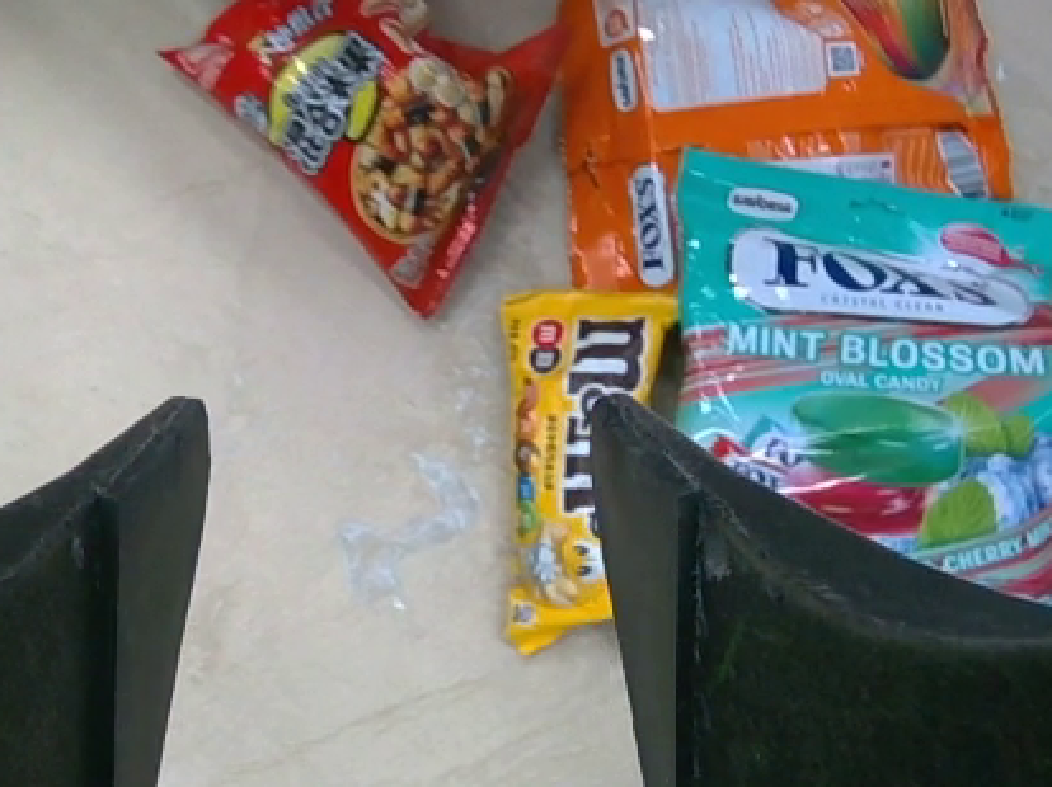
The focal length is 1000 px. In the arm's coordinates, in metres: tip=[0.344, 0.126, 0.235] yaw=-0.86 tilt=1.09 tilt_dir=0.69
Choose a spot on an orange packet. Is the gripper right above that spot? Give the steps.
Orange packet: at (849, 72)
Spot straight below the gripper: (388, 471)
Error right in the image: about 0.166 m
Error up in the image: about 0.138 m
Image right, in the arm's axes = (cos(yaw), sin(yaw)) = (cos(-0.86), sin(-0.86)) = (0.652, -0.758)
Image up, in the arm's axes = (-sin(yaw), cos(yaw)) = (0.758, 0.652)
Move = error right * image right + error up * image up = 0.166 * (0.652, -0.758) + 0.138 * (0.758, 0.652) = (0.213, -0.036) m
Target = tip + move = (0.344, 0.126) + (0.213, -0.036) = (0.557, 0.090) m
Distance to move = sqrt(0.213^2 + (-0.036)^2) = 0.216 m
Lined up (within 0.02 m)? 0.216 >= 0.02, so no
